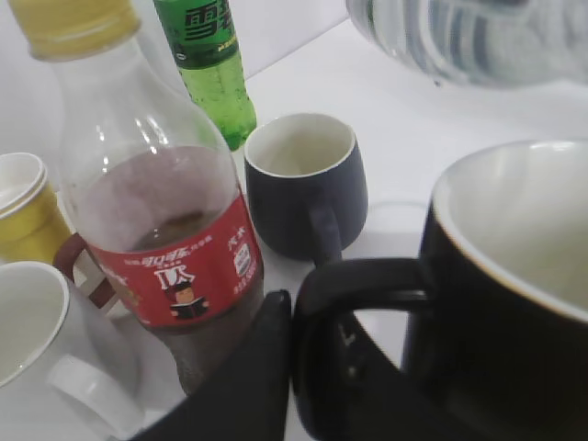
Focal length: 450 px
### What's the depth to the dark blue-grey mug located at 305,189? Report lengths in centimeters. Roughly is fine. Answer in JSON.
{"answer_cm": 29}

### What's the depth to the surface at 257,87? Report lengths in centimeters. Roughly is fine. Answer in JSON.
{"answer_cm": 54}

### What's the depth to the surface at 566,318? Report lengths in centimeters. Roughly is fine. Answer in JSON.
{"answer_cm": 7}

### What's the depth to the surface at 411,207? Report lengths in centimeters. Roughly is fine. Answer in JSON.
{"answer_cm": 36}

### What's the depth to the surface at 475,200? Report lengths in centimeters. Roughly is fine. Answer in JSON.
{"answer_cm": 11}

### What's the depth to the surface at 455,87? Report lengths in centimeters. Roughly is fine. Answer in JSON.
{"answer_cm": 48}

